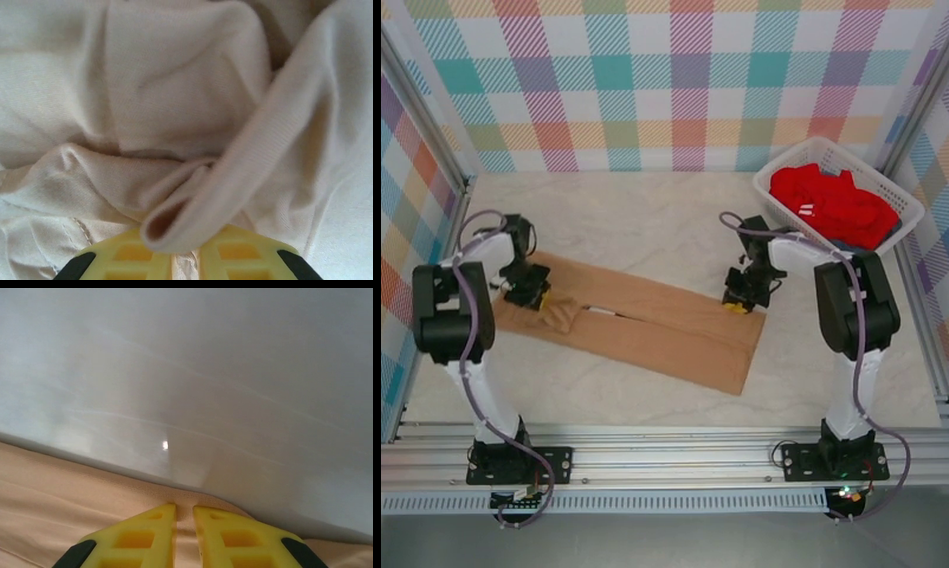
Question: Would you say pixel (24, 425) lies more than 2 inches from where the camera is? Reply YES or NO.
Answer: YES

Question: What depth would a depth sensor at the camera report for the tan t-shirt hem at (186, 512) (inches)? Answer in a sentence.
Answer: Measured from the camera, the tan t-shirt hem at (186, 512) is 3.4 inches away.

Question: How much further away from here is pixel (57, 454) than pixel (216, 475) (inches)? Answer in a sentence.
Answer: How much farther pixel (57, 454) is than pixel (216, 475) from the camera: 0.9 inches.

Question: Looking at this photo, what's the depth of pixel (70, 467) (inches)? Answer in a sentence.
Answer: The photo places pixel (70, 467) at a depth of 3.7 inches.

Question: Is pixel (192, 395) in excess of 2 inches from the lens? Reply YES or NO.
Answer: YES

